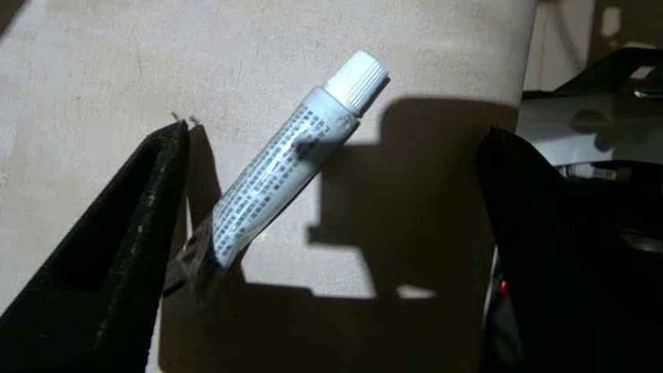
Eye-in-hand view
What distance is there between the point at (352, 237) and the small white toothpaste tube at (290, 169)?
The Euclidean distance from the point at (352, 237) to the small white toothpaste tube at (290, 169) measures 0.9 in.
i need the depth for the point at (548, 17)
The image puts the point at (548, 17) at a depth of 34.7 in.
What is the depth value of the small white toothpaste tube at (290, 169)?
Seen from the camera, the small white toothpaste tube at (290, 169) lies at a depth of 4.6 in.
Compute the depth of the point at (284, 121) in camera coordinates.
The point at (284, 121) lies at roughly 4.9 in from the camera.
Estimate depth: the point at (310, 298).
From the lens, the point at (310, 298) is about 4.9 in away.
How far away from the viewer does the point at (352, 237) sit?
The range from the camera to the point at (352, 237) is 4.9 in.
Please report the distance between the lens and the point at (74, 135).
The camera's distance to the point at (74, 135) comes out to 5.2 in.
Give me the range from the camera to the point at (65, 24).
The image puts the point at (65, 24) at a depth of 5.3 in.
